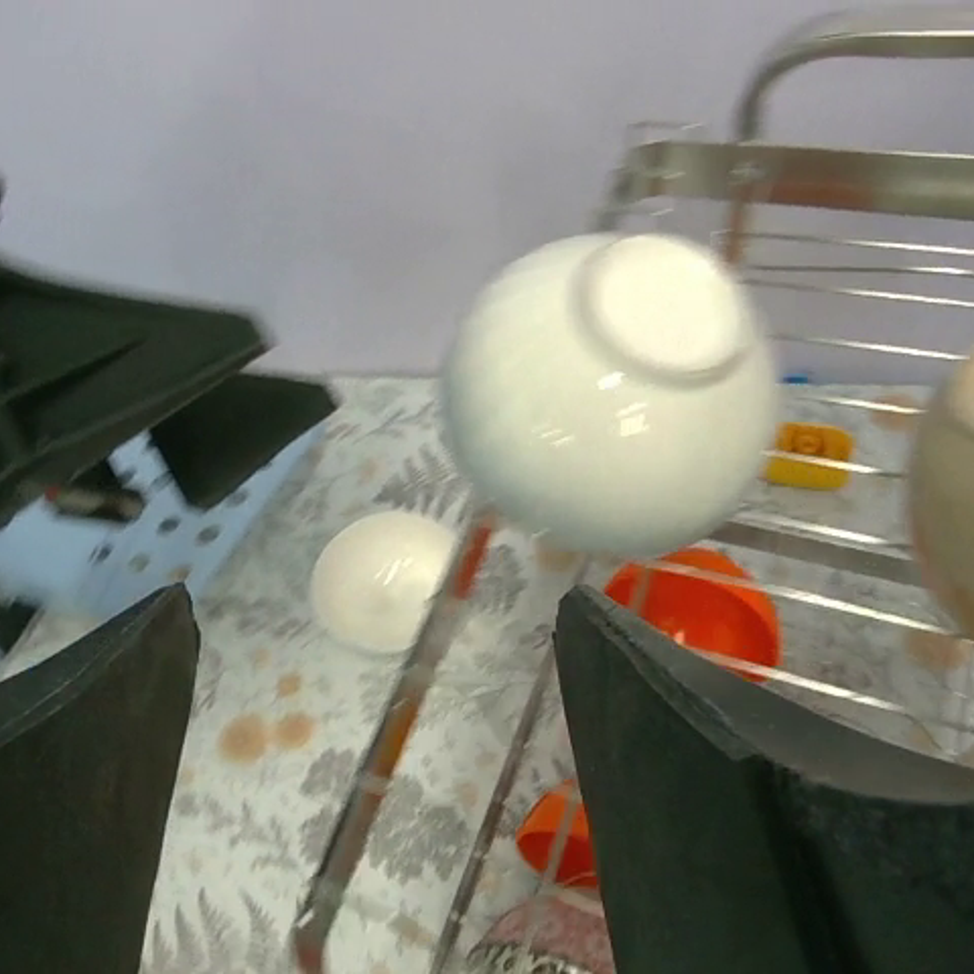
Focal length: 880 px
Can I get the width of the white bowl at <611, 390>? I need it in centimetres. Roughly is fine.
About 11 centimetres
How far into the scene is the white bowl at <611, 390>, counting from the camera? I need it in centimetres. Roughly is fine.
About 26 centimetres
